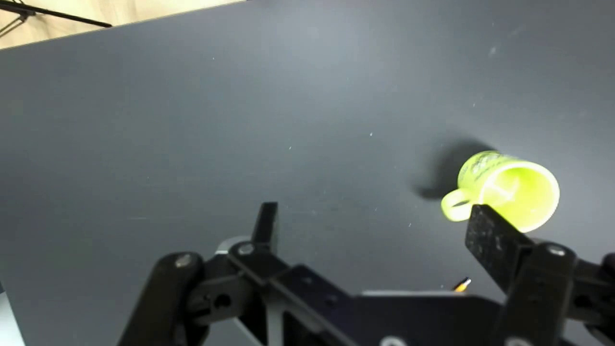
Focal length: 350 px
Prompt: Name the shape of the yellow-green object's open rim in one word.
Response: Round

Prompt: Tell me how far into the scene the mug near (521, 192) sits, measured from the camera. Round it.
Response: ~0.46 m.

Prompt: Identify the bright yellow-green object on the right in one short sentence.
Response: It is a mug lying on its side.

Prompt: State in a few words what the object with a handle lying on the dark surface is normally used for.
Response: Holding drinks

